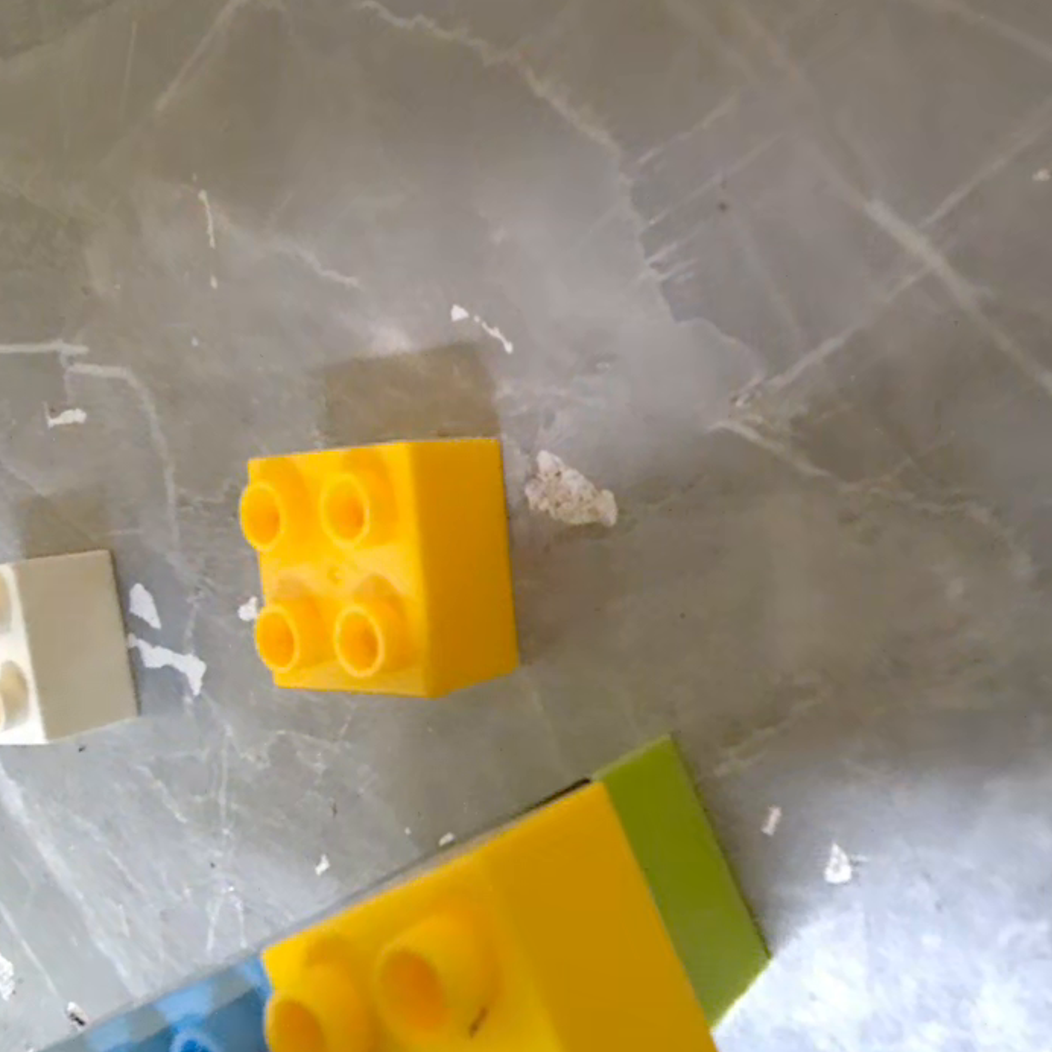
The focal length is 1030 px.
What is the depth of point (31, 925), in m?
0.23
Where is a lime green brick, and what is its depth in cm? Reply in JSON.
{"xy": [655, 800], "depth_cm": 12.7}
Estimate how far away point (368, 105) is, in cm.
14.9
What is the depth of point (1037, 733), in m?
0.11
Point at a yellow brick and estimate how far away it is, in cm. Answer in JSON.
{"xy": [484, 1014], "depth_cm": 9.2}
